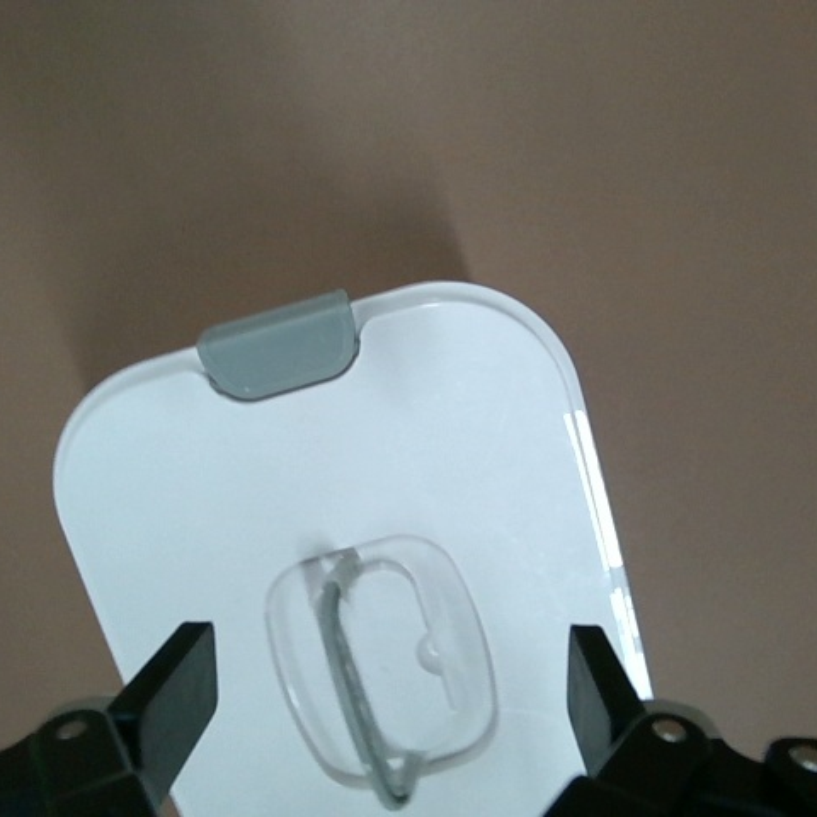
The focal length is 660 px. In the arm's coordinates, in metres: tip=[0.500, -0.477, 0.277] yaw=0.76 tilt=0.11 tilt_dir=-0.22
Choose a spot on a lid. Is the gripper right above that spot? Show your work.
Lid: at (392, 443)
Spot straight below the gripper: (390, 504)
Offset right in the picture ≈ 0.002 m
Offset up in the picture ≈ 0.028 m
Picture right, in the arm's axes = (cos(yaw), sin(yaw)) = (cos(0.76), sin(0.76)) = (0.725, 0.689)
Picture up, in the arm's axes = (-sin(yaw), cos(yaw)) = (-0.689, 0.725)
Move = offset right × picture right + offset up × picture up = 0.002 × (0.725, 0.689) + 0.028 × (-0.689, 0.725) = (-0.018, 0.022) m
Target = tip + move = (0.500, -0.477) + (-0.018, 0.022) = (0.482, -0.455) m
Length of the move = √((-0.018)² + 0.022²) = 0.028 m
Lined up (within 0.02 m)? 0.028 ≥ 0.02, so no
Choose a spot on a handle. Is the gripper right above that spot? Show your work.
Handle: at (385, 654)
Spot straight below the gripper: (390, 504)
Offset right in the picture ≈ -0.004 m
Offset up in the picture ≈ -0.074 m
Picture right, in the arm's axes = (cos(yaw), sin(yaw)) = (cos(0.76), sin(0.76)) = (0.725, 0.689)
Picture up, in the arm's axes = (-sin(yaw), cos(yaw)) = (-0.689, 0.725)
Move = offset right × picture right + offset up × picture up = -0.004 × (0.725, 0.689) + (-0.074) × (-0.689, 0.725) = (0.048, -0.056) m
Target = tip + move = (0.500, -0.477) + (0.048, -0.056) = (0.548, -0.533) m
Length of the move = √(0.048² + (-0.056)²) = 0.074 m
Lined up (within 0.02 m)? 0.074 ≥ 0.02, so no
